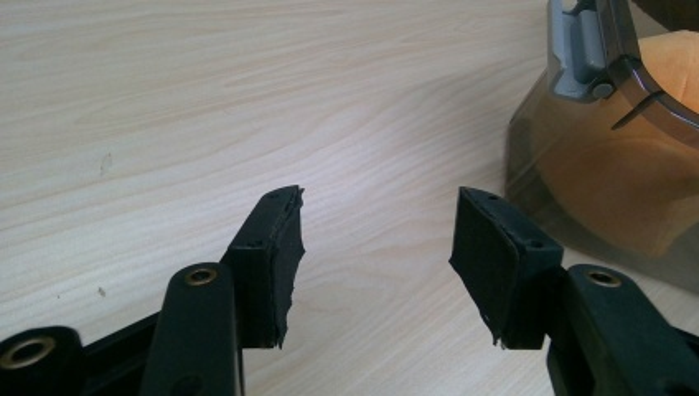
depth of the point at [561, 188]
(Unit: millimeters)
243 mm
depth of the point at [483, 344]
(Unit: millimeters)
217 mm
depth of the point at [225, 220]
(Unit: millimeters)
220 mm
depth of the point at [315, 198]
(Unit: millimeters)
242 mm
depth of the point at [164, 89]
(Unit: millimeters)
259 mm
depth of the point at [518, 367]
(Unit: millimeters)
214 mm
